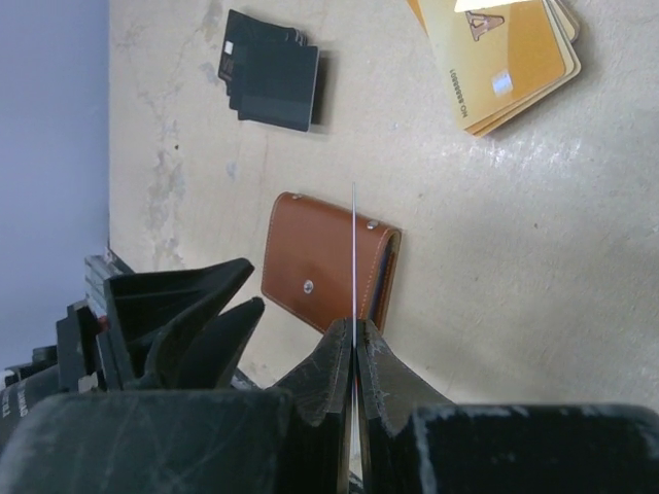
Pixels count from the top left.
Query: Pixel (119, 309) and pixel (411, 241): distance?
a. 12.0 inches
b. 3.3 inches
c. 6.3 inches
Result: c. 6.3 inches
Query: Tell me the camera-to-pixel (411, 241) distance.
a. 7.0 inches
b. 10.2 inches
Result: b. 10.2 inches
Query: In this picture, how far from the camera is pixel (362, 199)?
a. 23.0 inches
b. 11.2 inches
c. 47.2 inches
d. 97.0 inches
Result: b. 11.2 inches
